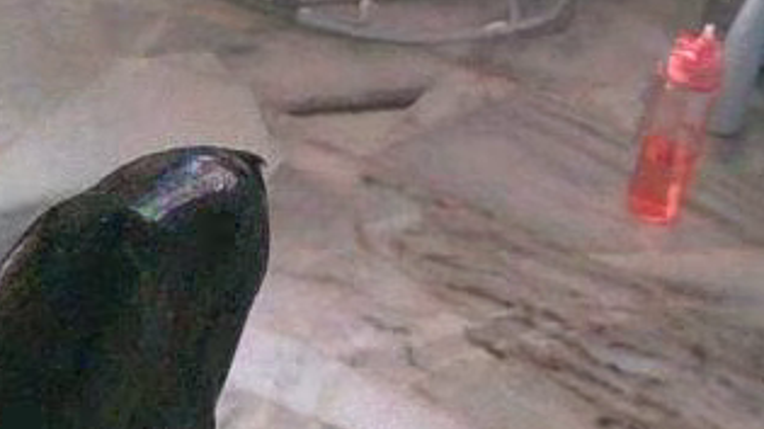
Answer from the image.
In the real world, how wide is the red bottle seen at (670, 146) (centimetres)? 7.7 cm
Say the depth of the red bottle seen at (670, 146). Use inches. 49.7 in
